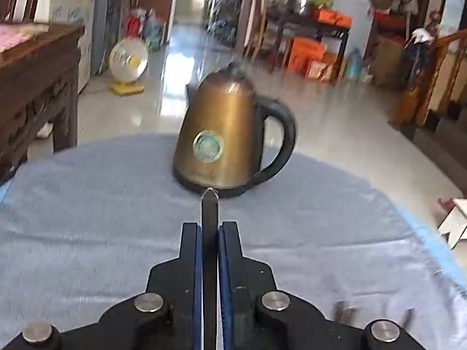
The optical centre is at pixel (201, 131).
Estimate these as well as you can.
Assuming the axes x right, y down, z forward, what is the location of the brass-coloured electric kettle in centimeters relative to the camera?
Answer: (3.2, -0.3, 60.2)
